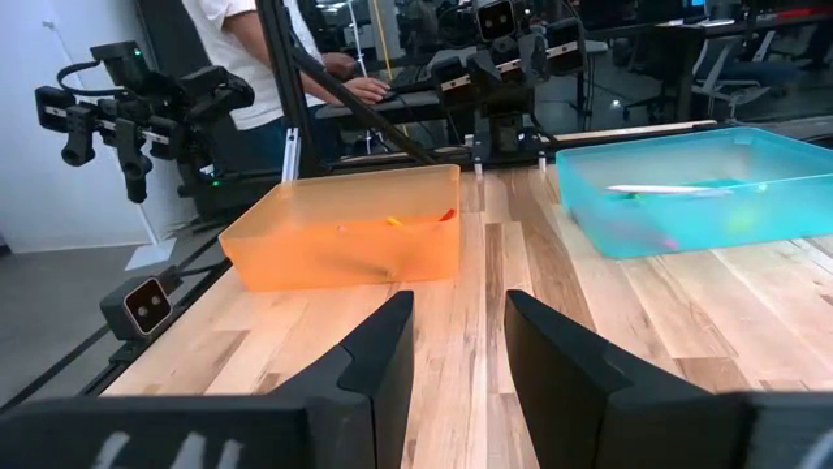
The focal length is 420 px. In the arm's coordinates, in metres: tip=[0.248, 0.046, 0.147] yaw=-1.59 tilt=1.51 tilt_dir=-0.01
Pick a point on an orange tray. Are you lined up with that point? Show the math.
Orange tray: pixel (383, 239)
Where the gripper would land if it went straight down: below the image
Offset right in the image ≈ -0.066 m
Offset up in the image ≈ 0.284 m
Image right, in the arm's axes = (cos(yaw), sin(yaw)) = (cos(-1.59), sin(-1.59)) = (-0.019, -1.000)
Image up, in the arm's axes = (-sin(yaw), cos(yaw)) = (1.000, -0.019)
Move = offset right × image right + offset up × image up = -0.066 × (-0.019, -1.000) + 0.284 × (1.000, -0.019) = (0.285, 0.061) m
Goal = tip + move = (0.248, 0.046) + (0.285, 0.061) = (0.533, 0.107) m
Length of the move = √(0.285² + 0.061²) = 0.291 m
Lined up (within 0.02 m)? 0.291 ≥ 0.02, so no
